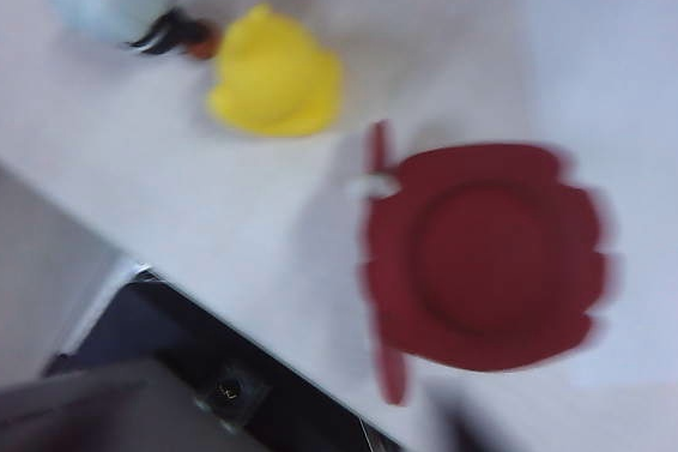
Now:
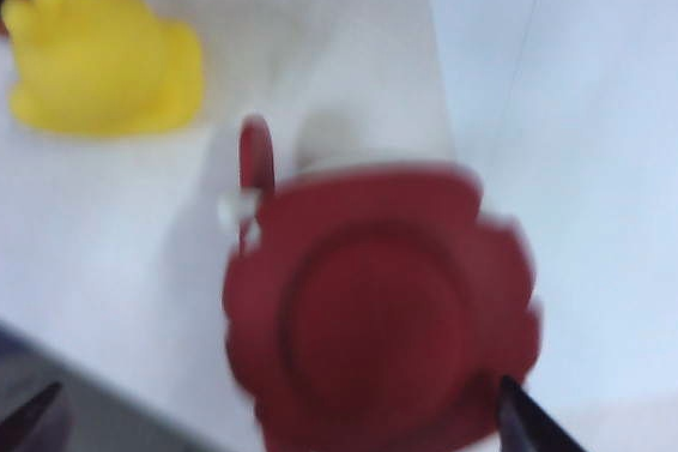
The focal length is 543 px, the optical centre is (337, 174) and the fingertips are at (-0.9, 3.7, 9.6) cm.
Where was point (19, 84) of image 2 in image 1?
[219, 87]
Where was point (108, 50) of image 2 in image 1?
[287, 63]
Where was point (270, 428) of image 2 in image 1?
[388, 336]
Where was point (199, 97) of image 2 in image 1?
[334, 110]
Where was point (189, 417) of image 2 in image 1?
[306, 363]
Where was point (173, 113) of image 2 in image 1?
[314, 119]
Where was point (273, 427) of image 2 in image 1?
[393, 333]
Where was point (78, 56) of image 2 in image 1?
[267, 66]
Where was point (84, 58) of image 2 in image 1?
[271, 67]
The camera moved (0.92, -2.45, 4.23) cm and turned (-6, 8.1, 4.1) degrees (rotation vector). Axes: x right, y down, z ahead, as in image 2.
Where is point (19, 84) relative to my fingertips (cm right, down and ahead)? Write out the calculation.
Match in image 1: (219, 87)
Lens distortion: small
Corrected for the turn = (219, 87) rotated by (6, -8.1, -4.1) degrees = (123, 34)
Shift in x = 123 - 19 = 104 px
Pixels from centre = 123 - 337 = -214 px
Depth = (focal length × move right - pixels from centre × move ahead) / shift = (543 × 0.92 - (-214) × 4.23) / 104 = (499.56 - (-905.22)) / 104 = 1404.78 / 104 = 13.5 cm
Right of the camera = (x - centre x) × depth / focal length = (19 - 337) × 13.5 / 543 = -7.9 cm
Down from the camera = (y - centre y) × depth / focal length = (84 - 174) × 13.5 / 543 = -2.2 cm
Offset = (right, down, depth) - fingertips = (-7.9, -2.2, 13.5) - (-0.9, 3.7, 9.6) = (-7.0, -5.9, 3.9) cm
Would the fingertips close on that exact spot? no
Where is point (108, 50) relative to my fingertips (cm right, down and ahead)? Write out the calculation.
Match in image 1: (287, 63)
Lens distortion: small
Corrected for the turn = (287, 63) rotated by (6, -8.1, -4.1) degrees = (195, 6)
Shift in x = 195 - 108 = 87 px
Pixels from centre = 195 - 337 = -142 px
Depth = (focal length × move right - pixels from centre × move ahead) / shift = (543 × 0.92 - (-142) × 4.23) / 87 = (499.56 - (-600.66)) / 87 = 1100.22 / 87 = 12.6 cm
Right of the camera = (x - centre x) × depth / focal length = (108 - 337) × 12.6 / 543 = -5.3 cm
Down from the camera = (y - centre y) × depth / focal length = (50 - 174) × 12.6 / 543 = -2.9 cm
Offset = (right, down, depth) - fingertips = (-5.3, -2.9, 12.6) - (-0.9, 3.7, 9.6) = (-4.4, -6.6, 3.0) cm
Would the fingertips close on that exact spot? no
